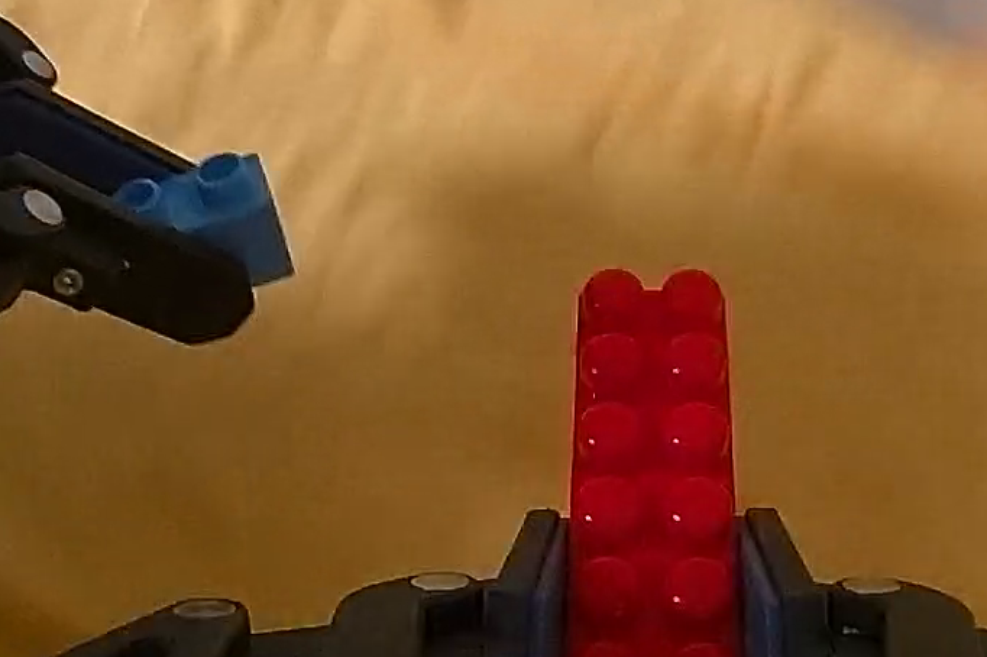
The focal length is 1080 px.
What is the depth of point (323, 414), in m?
0.224
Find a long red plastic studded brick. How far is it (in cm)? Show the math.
Location: (650, 544)
Edges: (570, 511), (734, 511)
Size in pixels = 734 − 570 = 164 px
True size ≈ 1.9 cm
Depth = focal length × true size / size in pixels = 1080 × 1.9 / 164 = 12.5 cm
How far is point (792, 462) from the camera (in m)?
0.230
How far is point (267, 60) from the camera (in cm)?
28.9
